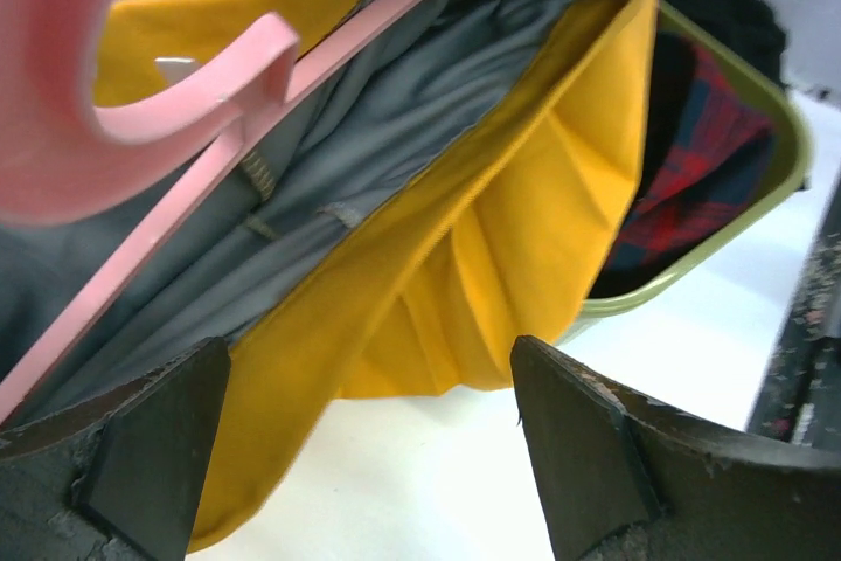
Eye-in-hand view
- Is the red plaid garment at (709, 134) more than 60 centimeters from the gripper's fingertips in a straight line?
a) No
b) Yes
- a
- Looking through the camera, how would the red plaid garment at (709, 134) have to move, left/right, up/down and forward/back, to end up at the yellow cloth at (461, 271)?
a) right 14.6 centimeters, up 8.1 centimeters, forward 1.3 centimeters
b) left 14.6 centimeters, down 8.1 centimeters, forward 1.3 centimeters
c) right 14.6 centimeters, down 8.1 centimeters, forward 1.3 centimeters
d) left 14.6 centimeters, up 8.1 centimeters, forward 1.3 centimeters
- b
